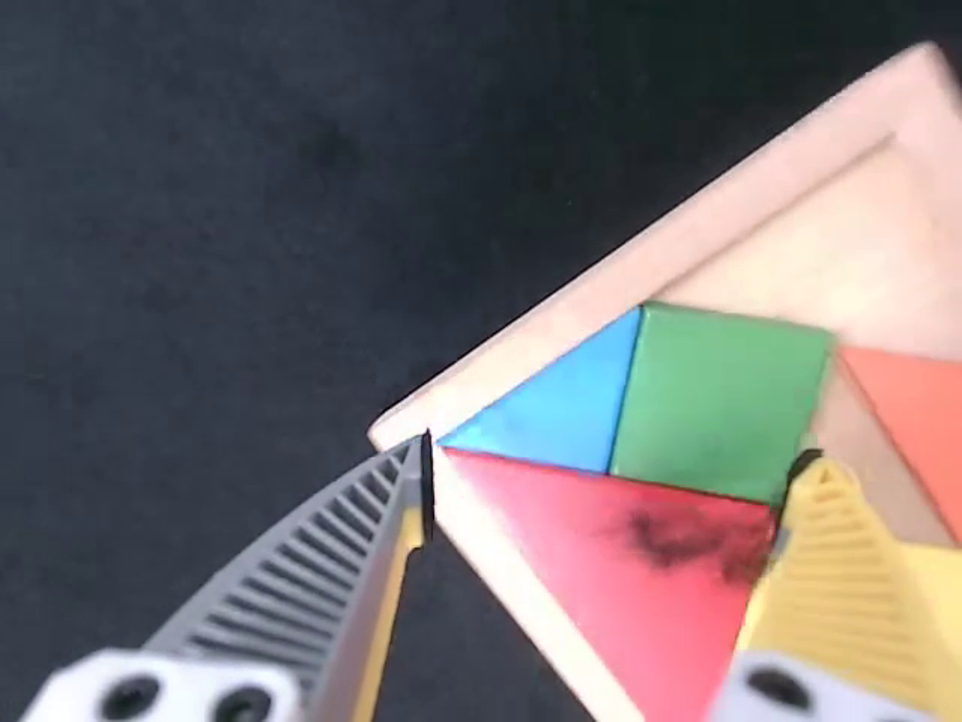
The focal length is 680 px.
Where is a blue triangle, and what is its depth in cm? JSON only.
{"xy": [555, 415], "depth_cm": 13.6}
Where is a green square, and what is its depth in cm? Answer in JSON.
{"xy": [720, 399], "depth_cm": 13.0}
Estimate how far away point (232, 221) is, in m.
0.135
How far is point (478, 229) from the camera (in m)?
0.130
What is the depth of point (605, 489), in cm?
13.8
